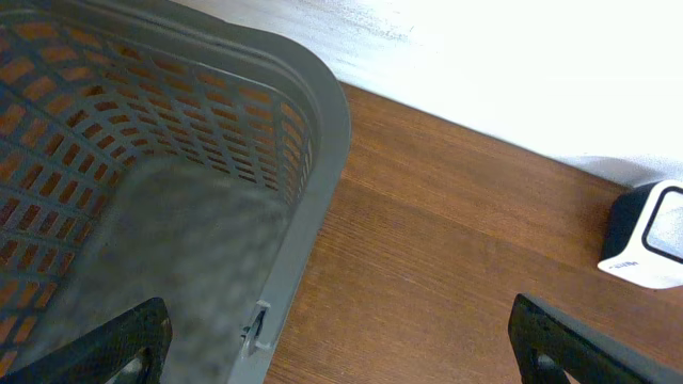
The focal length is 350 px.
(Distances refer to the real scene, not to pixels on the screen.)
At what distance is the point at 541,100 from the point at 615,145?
0.12m

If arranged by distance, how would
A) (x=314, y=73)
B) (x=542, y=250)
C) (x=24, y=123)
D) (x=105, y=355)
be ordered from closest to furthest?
1. (x=105, y=355)
2. (x=314, y=73)
3. (x=24, y=123)
4. (x=542, y=250)

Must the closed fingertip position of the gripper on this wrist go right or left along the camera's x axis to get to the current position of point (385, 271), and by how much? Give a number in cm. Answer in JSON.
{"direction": "right", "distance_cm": 5.8}

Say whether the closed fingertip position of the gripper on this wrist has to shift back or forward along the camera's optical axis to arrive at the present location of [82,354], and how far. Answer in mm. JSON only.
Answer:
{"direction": "back", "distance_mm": 31}

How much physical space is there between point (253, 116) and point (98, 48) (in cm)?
13.4

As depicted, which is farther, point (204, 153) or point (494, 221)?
point (494, 221)

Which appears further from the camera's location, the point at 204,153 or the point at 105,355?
the point at 204,153

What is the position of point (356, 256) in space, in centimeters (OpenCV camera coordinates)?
(1.9, 8.5, 46.3)

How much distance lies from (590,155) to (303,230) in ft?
1.60

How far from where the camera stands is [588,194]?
0.51m

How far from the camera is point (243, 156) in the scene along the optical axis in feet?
1.24

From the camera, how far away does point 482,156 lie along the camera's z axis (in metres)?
0.52

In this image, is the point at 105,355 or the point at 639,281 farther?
the point at 639,281

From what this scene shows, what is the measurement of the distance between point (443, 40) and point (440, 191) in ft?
0.66

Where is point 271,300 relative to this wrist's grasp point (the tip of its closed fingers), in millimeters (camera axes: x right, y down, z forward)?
(-34, 19, 76)

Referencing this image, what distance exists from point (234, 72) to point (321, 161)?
0.338ft

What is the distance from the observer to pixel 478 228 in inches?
19.10

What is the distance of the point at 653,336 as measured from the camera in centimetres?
45.6

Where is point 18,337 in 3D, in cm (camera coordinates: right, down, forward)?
(-33.9, 15.2, 36.0)

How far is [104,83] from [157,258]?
8.09 inches

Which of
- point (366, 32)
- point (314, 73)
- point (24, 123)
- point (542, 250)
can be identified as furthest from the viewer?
point (542, 250)

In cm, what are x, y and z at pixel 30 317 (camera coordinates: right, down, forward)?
(-33.2, 13.3, 36.5)

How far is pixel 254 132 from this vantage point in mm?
314

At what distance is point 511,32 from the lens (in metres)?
0.37

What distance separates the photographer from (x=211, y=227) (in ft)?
1.43

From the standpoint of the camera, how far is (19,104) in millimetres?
283

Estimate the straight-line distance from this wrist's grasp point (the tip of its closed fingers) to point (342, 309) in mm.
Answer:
366
